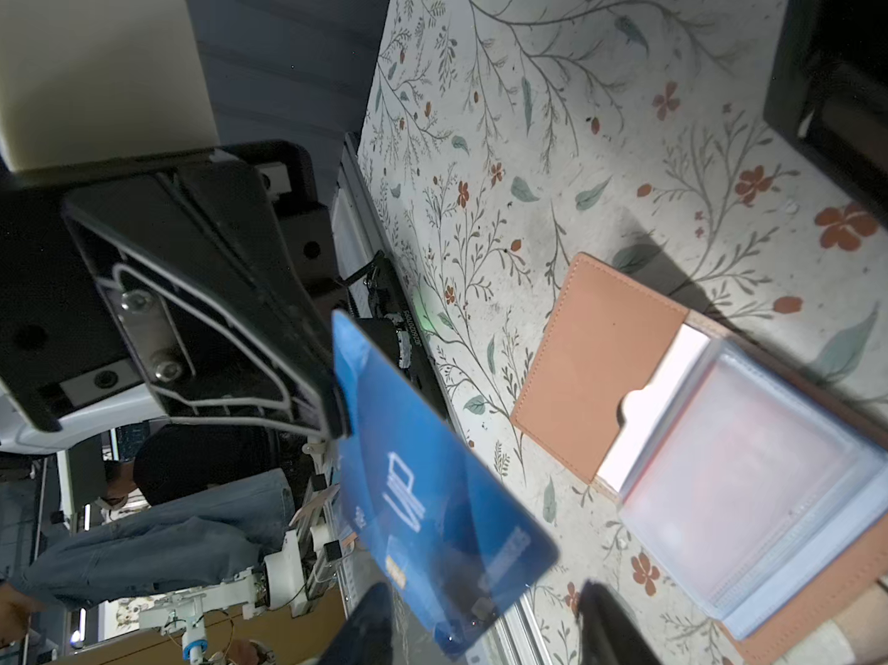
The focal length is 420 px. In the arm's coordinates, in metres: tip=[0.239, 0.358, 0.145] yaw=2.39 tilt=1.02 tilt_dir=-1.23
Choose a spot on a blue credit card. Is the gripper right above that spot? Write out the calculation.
Blue credit card: at (463, 550)
Going straight down, the gripper lands at: (485, 608)
Error right in the picture ≈ 0.011 m, ignoring height (the point only appears left of the landing spot because of the viewpoint)
Error up in the picture ≈ 0.020 m
Picture right, in the arm's axes = (cos(yaw), sin(yaw)) = (cos(2.39), sin(2.39)) = (-0.731, 0.683)
Picture up, in the arm's axes = (-sin(yaw), cos(yaw)) = (-0.683, -0.731)
Move = error right × picture right + error up × picture up = 0.011 × (-0.731, 0.683) + 0.020 × (-0.683, -0.731) = (-0.022, -0.007) m
New position = tip + move = (0.239, 0.358) + (-0.022, -0.007) = (0.217, 0.351) m
Distance to move = √((-0.022)² + (-0.007)²) = 0.023 m
Lined up (within 0.02 m)? 0.023 ≥ 0.02, so no
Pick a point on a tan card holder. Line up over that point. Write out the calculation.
Tan card holder: at (613, 325)
Going straight down, the gripper lands at: (485, 608)
Error right in the picture ≈ -0.057 m, ignoring height (the point only appears right of the landing spot because of the viewpoint)
Error up in the picture ≈ 0.062 m
Picture right, in the arm's axes = (cos(yaw), sin(yaw)) = (cos(2.39), sin(2.39)) = (-0.731, 0.683)
Picture up, in the arm's axes = (-sin(yaw), cos(yaw)) = (-0.683, -0.731)
Move = error right × picture right + error up × picture up = -0.057 × (-0.731, 0.683) + 0.062 × (-0.683, -0.731) = (-0.001, -0.084) m
New position = tip + move = (0.239, 0.358) + (-0.001, -0.084) = (0.238, 0.274) m
Distance to move = √((-0.001)² + (-0.084)²) = 0.084 m
Lined up to begin with (within 0.02 m)? 0.084 ≥ 0.02, so no
